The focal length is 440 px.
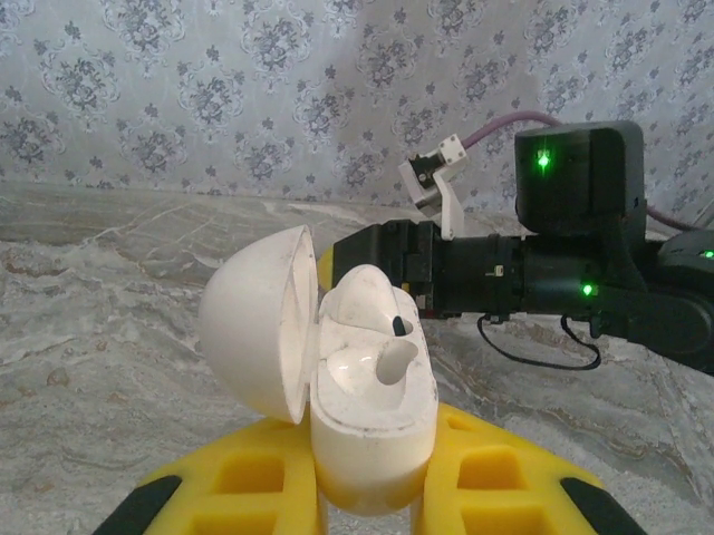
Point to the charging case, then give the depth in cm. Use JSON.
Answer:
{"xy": [368, 428], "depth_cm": 6.1}

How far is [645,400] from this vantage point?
41.6 centimetres

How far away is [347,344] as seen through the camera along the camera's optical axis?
7.6 centimetres

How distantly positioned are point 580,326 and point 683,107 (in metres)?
0.369

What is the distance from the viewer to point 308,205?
519mm

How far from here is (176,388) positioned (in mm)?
315

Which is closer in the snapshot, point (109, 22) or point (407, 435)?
point (407, 435)

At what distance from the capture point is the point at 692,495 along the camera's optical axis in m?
0.351

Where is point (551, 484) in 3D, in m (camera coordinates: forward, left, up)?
(0.060, -0.026, -0.030)

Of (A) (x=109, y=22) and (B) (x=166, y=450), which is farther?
(A) (x=109, y=22)

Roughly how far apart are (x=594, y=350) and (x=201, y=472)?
0.461 meters

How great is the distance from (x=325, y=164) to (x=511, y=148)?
24.8 centimetres

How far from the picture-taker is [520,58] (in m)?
0.493

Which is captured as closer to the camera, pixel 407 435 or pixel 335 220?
pixel 407 435

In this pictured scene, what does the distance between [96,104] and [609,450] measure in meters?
0.567

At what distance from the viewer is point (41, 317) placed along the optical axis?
1.088 ft

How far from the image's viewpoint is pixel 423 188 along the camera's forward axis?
0.333 m

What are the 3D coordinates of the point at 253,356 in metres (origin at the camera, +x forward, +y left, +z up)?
(0.065, 0.016, -0.013)
